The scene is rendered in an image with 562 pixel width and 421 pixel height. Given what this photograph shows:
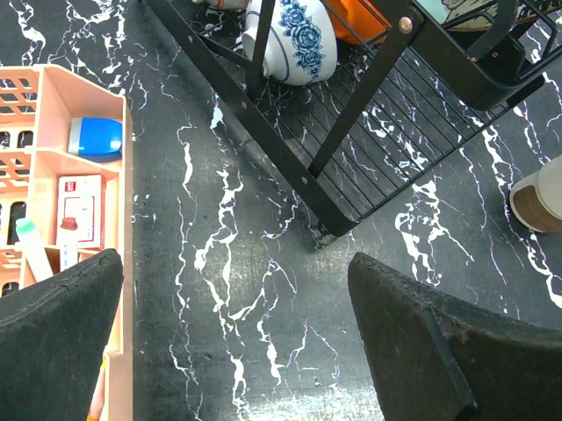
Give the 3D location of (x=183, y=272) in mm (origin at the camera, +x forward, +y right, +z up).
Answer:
(360, -94, -60)

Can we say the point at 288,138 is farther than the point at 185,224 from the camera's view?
Yes

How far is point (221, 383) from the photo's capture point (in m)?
0.335

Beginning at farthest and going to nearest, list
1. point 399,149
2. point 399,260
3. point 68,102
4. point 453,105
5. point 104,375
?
point 453,105 > point 399,149 > point 399,260 > point 68,102 > point 104,375

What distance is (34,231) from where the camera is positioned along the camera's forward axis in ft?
0.807

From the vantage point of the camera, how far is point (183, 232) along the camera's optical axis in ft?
1.224

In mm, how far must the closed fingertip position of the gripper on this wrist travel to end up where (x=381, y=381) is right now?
66

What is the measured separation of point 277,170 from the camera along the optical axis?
41.3 centimetres

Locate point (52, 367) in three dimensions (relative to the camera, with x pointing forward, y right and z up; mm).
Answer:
(89, -57, -40)

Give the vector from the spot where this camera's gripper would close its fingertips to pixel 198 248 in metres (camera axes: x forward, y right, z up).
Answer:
(0.222, -0.064, -0.019)

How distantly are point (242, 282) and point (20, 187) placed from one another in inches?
9.24

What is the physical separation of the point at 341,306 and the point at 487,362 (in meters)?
0.315

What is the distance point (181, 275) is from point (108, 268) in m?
0.238

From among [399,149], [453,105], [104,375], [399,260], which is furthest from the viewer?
[453,105]

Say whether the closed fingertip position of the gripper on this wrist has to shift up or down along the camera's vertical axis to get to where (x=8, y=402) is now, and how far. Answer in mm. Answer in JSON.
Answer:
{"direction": "down", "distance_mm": 20}

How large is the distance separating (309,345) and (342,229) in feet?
0.372

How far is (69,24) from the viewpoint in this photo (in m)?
0.428

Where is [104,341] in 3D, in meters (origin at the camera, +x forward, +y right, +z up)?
(0.123, -0.061, -0.045)

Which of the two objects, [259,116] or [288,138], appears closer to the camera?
[259,116]

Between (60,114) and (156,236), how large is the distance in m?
0.149

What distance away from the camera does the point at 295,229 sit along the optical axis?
15.56 inches

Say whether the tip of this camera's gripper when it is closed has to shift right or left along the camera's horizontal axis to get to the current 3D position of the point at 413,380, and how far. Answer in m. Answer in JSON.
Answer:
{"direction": "right", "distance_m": 0.052}

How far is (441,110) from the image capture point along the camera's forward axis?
0.478 metres

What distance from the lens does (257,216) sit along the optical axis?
0.393 metres

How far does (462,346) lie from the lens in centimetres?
7.8

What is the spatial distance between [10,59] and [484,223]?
561 mm
